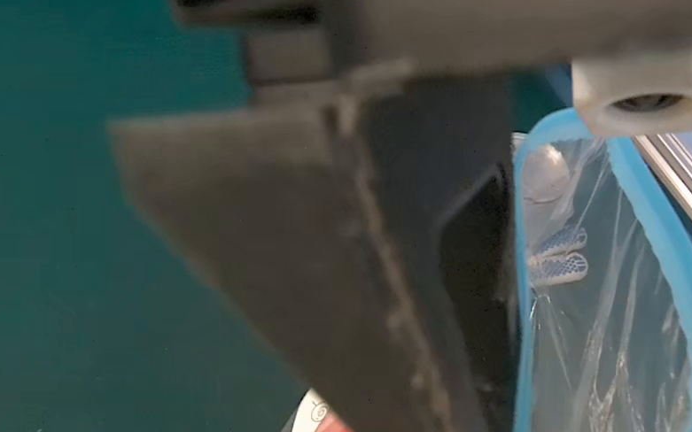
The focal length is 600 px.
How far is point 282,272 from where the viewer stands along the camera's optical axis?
61 mm

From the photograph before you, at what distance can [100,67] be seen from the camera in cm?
59.1

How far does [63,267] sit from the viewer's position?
0.460 m

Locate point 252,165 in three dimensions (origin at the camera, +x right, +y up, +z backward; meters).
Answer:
(-0.007, 0.004, -0.057)

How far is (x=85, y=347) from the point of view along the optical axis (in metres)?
0.424

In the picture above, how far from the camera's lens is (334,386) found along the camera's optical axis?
0.066 meters

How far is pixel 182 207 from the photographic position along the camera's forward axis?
62mm

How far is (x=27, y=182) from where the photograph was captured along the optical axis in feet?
1.641

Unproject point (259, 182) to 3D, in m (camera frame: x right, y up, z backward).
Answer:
(-0.007, 0.002, -0.057)

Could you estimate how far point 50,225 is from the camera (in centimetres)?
48.0

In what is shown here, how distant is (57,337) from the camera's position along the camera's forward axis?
0.426m
